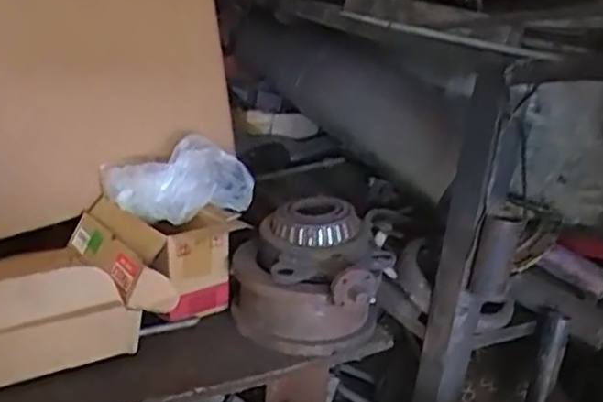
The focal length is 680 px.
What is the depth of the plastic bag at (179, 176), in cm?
106.2
